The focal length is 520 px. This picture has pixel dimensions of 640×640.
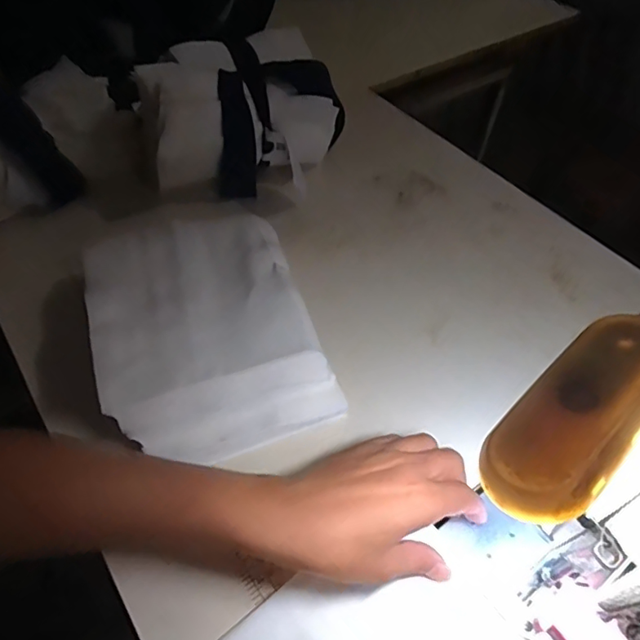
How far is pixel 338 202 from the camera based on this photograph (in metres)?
0.572

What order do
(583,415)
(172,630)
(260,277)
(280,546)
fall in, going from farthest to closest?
(260,277) > (172,630) > (280,546) > (583,415)

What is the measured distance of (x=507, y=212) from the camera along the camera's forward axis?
1.865 ft

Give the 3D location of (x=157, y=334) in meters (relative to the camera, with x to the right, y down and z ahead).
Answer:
(-0.120, 0.011, 0.384)

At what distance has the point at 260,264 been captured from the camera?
0.424 meters

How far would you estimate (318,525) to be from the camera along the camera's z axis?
28.0cm

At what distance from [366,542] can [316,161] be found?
1.434 ft

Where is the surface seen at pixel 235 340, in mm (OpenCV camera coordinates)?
(-61, 15, 378)

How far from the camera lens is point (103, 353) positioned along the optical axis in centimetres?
37.2

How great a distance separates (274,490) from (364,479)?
2.03 inches

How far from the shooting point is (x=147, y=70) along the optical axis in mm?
500

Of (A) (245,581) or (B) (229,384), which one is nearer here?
(A) (245,581)

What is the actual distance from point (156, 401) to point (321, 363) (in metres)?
0.116

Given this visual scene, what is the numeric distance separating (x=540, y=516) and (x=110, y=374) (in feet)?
0.982

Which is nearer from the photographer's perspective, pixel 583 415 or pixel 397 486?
pixel 583 415

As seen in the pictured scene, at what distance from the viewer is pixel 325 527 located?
0.919ft

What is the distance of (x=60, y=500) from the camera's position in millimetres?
295

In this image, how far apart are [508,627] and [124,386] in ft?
0.951

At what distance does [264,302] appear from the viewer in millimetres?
396

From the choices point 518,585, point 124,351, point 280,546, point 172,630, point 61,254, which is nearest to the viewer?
point 280,546

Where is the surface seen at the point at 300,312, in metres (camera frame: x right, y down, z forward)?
(-0.015, -0.006, 0.394)

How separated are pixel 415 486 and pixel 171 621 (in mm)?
164

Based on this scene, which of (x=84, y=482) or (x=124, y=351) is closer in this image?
(x=84, y=482)
